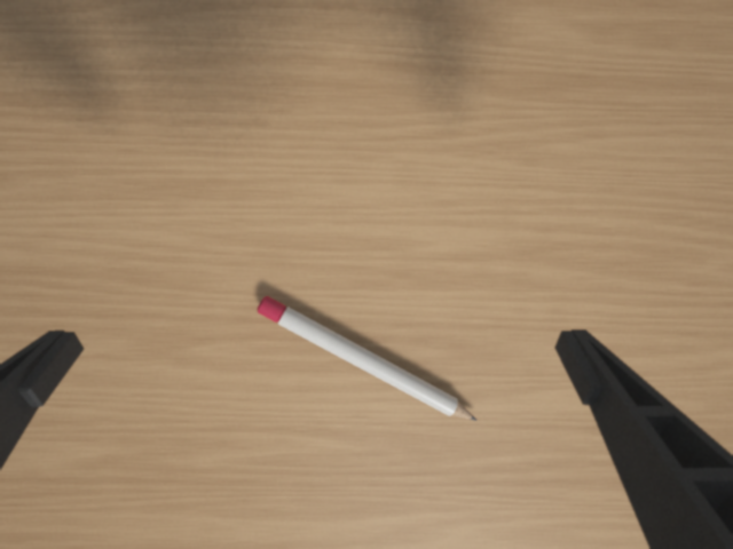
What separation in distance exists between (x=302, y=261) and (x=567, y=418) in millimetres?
123

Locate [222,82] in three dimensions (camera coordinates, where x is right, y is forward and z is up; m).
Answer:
(-0.050, 0.144, 0.067)

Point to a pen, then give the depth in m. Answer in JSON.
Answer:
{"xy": [361, 357], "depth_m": 0.152}

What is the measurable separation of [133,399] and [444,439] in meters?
0.12

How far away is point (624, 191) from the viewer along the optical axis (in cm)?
15.4

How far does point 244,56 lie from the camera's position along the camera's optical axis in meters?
0.14

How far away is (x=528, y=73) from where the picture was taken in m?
0.15

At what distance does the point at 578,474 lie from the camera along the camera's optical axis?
0.557 feet

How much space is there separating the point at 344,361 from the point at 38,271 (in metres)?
0.12

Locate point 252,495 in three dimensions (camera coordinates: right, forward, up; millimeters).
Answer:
(-46, 167, -90)

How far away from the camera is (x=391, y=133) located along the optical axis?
0.487 ft

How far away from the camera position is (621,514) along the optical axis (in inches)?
6.81

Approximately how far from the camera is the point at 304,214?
151 millimetres

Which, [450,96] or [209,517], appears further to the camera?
[209,517]

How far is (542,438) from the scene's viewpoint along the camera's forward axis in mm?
167

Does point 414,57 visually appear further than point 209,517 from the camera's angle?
No

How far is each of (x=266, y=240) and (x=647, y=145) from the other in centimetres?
14.5
